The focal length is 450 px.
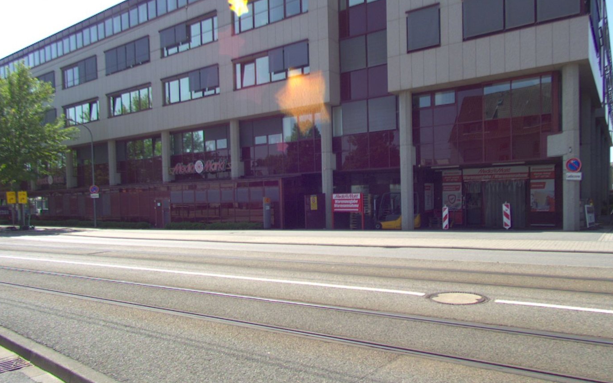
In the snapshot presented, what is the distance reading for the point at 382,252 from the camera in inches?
496

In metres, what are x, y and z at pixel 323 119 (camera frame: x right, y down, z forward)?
(0.97, -4.09, 26.03)

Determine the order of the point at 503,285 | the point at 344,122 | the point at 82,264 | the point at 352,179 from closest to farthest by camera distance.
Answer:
the point at 503,285 → the point at 82,264 → the point at 344,122 → the point at 352,179

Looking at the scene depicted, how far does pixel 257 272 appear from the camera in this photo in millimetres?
8559

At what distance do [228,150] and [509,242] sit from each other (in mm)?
22329

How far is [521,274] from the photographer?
726 centimetres

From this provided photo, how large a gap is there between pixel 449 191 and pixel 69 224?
31.2 meters

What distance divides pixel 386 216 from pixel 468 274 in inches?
739

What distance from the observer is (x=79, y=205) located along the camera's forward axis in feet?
128

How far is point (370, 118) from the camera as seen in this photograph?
25066mm

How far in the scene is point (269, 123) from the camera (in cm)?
2941

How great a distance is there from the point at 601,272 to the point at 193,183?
3014 centimetres

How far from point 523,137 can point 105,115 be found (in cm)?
3291

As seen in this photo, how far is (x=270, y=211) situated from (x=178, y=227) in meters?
7.76

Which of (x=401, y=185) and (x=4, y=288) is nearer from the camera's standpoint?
(x=4, y=288)

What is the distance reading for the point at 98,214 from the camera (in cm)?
3741

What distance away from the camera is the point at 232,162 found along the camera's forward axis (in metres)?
30.4

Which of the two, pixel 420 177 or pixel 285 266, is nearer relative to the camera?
pixel 285 266

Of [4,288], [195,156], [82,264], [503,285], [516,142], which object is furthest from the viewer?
[195,156]

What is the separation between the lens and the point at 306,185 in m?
28.7

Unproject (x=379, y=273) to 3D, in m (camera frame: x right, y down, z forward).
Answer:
(1.31, 1.42, 7.92)

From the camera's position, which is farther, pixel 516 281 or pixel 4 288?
pixel 4 288

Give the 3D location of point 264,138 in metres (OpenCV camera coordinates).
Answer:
(-3.11, -3.81, 33.18)
